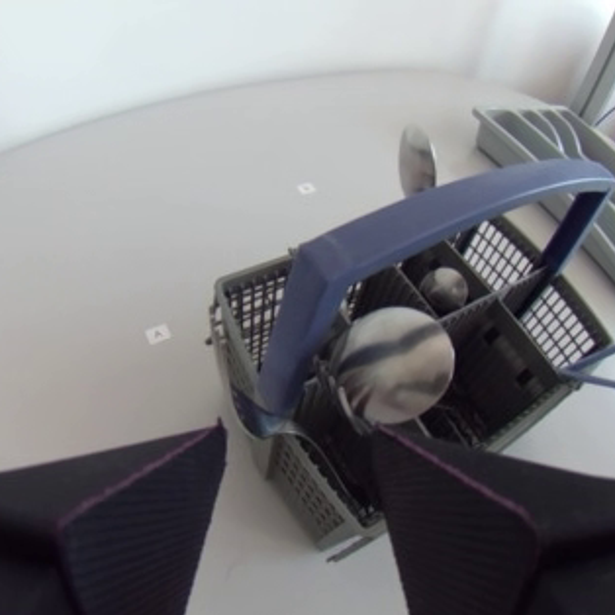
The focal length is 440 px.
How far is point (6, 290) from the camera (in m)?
0.35
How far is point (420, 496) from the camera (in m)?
0.08
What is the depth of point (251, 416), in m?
0.20
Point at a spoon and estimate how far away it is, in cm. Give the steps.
Location: (396, 363)
Endpoints: (336, 381), (453, 348)
Size in the image = √((453 - 336)² + (381 - 348)²) = 122 px
Real size ≈ 4.6 cm
Depth = focal length × real size / size in the image = 440 × 4.6 / 122 = 16.6 cm
